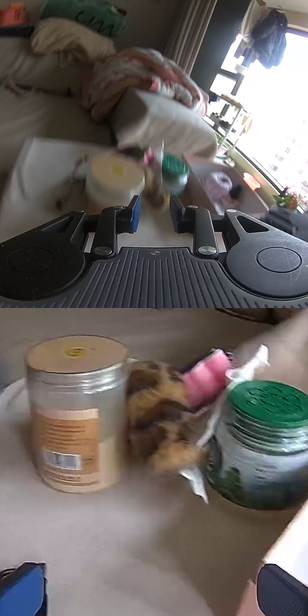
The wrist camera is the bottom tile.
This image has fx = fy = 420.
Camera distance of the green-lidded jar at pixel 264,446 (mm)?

258 mm

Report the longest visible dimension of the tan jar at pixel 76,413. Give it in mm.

117 mm

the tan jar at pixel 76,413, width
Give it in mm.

65 mm

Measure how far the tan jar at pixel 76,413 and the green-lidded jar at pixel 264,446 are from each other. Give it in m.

0.124 m

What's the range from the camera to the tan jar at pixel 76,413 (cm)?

26.6 cm

